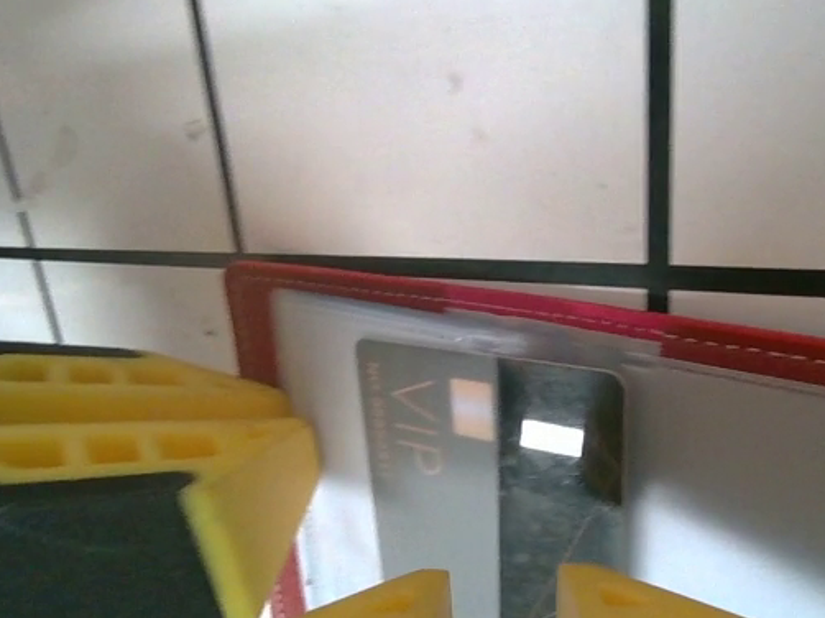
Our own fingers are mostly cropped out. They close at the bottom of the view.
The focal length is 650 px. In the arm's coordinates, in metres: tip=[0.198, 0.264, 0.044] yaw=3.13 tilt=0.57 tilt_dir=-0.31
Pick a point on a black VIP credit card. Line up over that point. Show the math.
Black VIP credit card: at (495, 452)
Going straight down, the gripper lands at: (573, 524)
Offset right in the image ≈ -0.014 m
Offset up in the image ≈ 0.011 m
Image right, in the arm's axes = (cos(yaw), sin(yaw)) = (cos(3.13), sin(3.13)) = (-1.000, 0.012)
Image up, in the arm's axes = (-sin(yaw), cos(yaw)) = (-0.012, -1.000)
Move = offset right * image right + offset up * image up = -0.014 * (-1.000, 0.012) + 0.011 * (-0.012, -1.000) = (0.014, -0.011) m
New position = tip + move = (0.198, 0.264) + (0.014, -0.011) = (0.212, 0.253) m
Distance to move = sqrt(0.014^2 + (-0.011)^2) = 0.018 m
Lined up before moving (within 0.02 m)? 0.018 < 0.02, so yes
